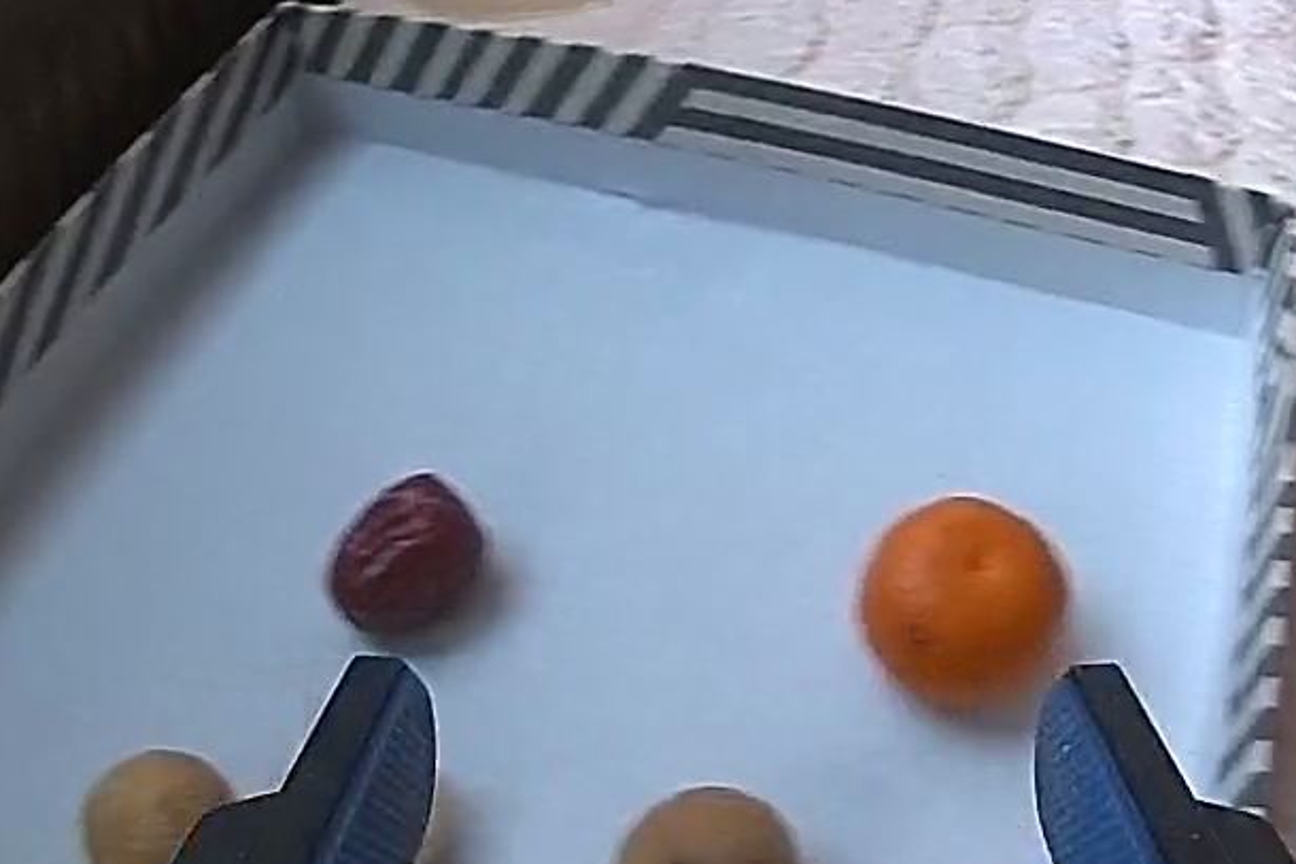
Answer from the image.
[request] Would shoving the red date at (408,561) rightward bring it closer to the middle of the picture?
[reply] Yes
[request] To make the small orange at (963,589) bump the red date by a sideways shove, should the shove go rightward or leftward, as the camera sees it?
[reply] Leftward
